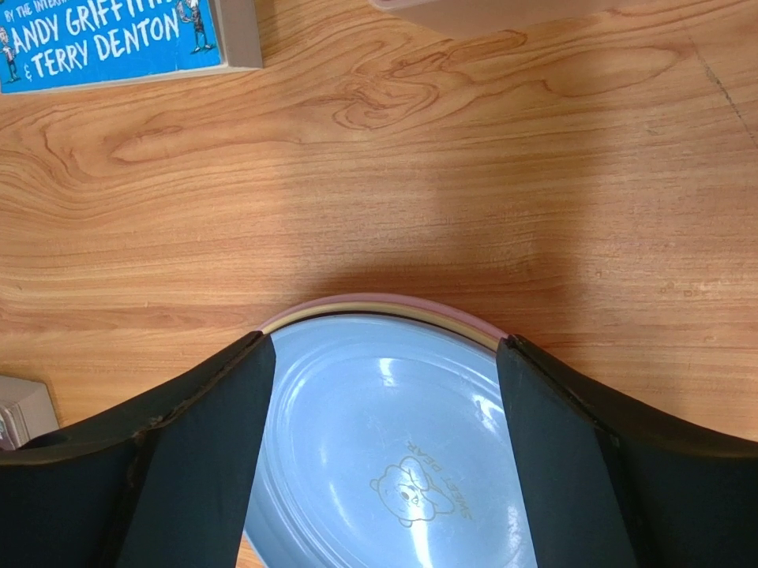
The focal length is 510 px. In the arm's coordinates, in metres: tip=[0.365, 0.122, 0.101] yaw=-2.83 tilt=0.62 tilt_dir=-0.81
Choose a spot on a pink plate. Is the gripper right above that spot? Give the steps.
Pink plate: pixel (384, 300)
Spot straight below the gripper: (440, 261)
Error right in the image ≈ -0.015 m
Error up in the image ≈ -0.008 m
Image right, in the arm's axes = (cos(yaw), sin(yaw)) = (cos(-2.83), sin(-2.83)) = (-0.952, -0.307)
Image up, in the arm's axes = (-sin(yaw), cos(yaw)) = (0.307, -0.952)
Move = error right × image right + error up × image up = -0.015 × (-0.952, -0.307) + (-0.008) × (0.307, -0.952) = (0.012, 0.012) m
New position = tip + move = (0.365, 0.122) + (0.012, 0.012) = (0.377, 0.134) m
Length of the move = √(0.012² + 0.012²) = 0.017 m
Lined up (within 0.02 m)? 0.017 < 0.02, so yes
